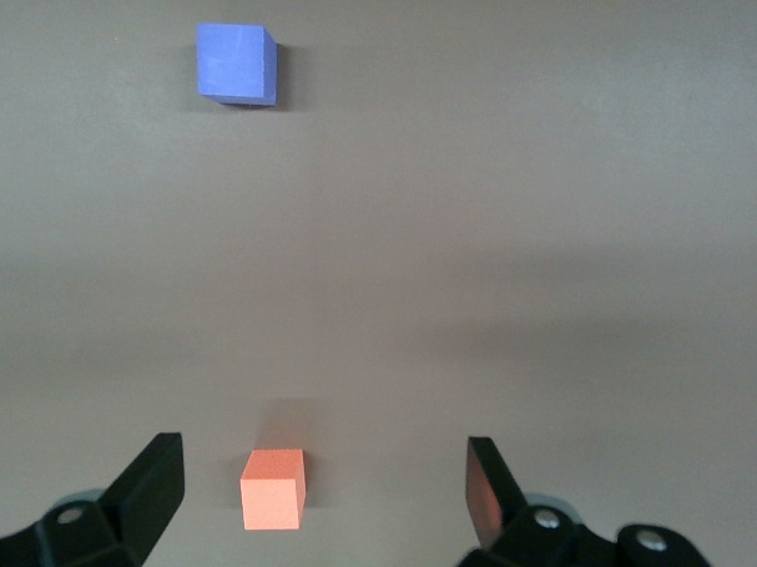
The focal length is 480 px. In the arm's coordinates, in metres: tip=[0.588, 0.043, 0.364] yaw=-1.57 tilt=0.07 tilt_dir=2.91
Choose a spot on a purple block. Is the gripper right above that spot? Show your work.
Purple block: pixel (235, 65)
Going straight down, the gripper lands at: (353, 262)
Gap right in the picture ≈ -0.099 m
Gap up in the picture ≈ 0.188 m
Picture right, in the arm's axes = (cos(yaw), sin(yaw)) = (cos(-1.57), sin(-1.57)) = (0.001, -1.000)
Picture up, in the arm's axes = (-sin(yaw), cos(yaw)) = (1.000, 0.001)
Move = gap right * picture right + gap up * picture up = -0.099 * (0.001, -1.000) + 0.188 * (1.000, 0.001) = (0.188, 0.099) m
New position = tip + move = (0.588, 0.043) + (0.188, 0.099) = (0.776, 0.142) m
Length of the move = sqrt(0.188^2 + 0.099^2) = 0.212 m
Lined up (within 0.02 m)? 0.212 >= 0.02, so no
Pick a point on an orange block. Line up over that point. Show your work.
Orange block: pixel (272, 489)
Going straight down, the gripper lands at: (353, 262)
Gap right in the picture ≈ -0.090 m
Gap up in the picture ≈ -0.239 m
Picture right, in the arm's axes = (cos(yaw), sin(yaw)) = (cos(-1.57), sin(-1.57)) = (0.001, -1.000)
Picture up, in the arm's axes = (-sin(yaw), cos(yaw)) = (1.000, 0.001)
Move = gap right * picture right + gap up * picture up = -0.090 * (0.001, -1.000) + (-0.239) * (1.000, 0.001) = (-0.239, 0.090) m
New position = tip + move = (0.588, 0.043) + (-0.239, 0.090) = (0.349, 0.133) m
Length of the move = sqrt((-0.239)^2 + 0.090^2) = 0.255 m
Lined up to begin with (within 0.02 m)? 0.255 >= 0.02, so no
